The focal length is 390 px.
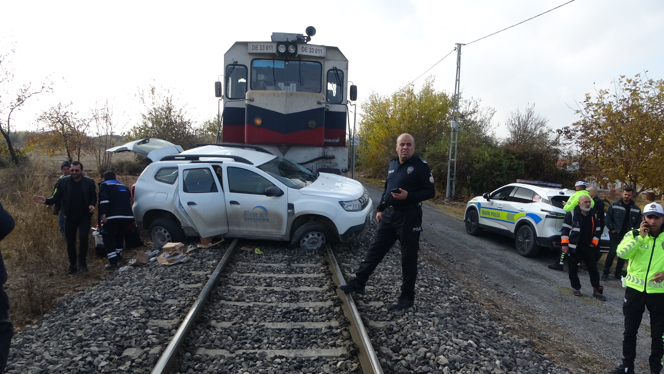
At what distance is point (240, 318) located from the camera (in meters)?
4.20

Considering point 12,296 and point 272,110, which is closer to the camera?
point 12,296

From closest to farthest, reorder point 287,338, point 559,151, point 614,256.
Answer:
point 287,338 → point 614,256 → point 559,151

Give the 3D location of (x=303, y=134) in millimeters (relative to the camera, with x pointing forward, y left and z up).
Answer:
(9258, 670, 1253)

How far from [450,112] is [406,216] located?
23545 millimetres

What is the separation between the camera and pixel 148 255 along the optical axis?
645cm

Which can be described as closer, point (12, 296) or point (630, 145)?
point (12, 296)

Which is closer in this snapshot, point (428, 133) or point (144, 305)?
point (144, 305)

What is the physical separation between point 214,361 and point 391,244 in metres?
2.35

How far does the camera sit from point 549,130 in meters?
23.9

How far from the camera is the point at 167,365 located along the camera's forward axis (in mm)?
3162

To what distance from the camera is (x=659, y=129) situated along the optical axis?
9.95 meters

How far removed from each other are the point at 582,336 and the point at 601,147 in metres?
8.67

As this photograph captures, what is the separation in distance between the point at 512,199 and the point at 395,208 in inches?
237

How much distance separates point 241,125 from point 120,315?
20.6 feet

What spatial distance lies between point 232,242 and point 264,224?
2.26ft

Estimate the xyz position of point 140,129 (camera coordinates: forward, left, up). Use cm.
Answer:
(1808, 888, 264)

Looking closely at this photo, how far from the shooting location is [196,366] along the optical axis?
331 cm

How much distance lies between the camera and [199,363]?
3371 millimetres

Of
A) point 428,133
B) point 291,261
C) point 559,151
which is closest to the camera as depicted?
point 291,261

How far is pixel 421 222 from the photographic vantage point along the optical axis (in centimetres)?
450

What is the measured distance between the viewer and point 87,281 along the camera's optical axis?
5.77m

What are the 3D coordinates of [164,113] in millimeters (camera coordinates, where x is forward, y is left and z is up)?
(18188, 7803, 3428)
